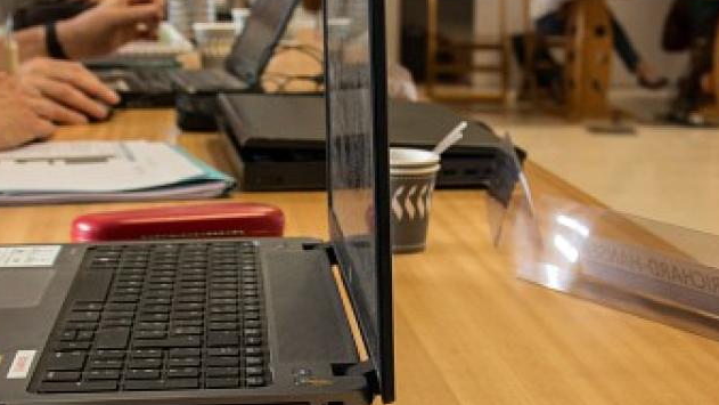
which one closer to camera, the second laptop in background at column 245, row 45 or the laptop keyboard at column 160, row 322? Reply in plain English. Answer: Comparing how far the second laptop in background at column 245, row 45 and the laptop keyboard at column 160, row 322 are from the camera, the nearer is the laptop keyboard.
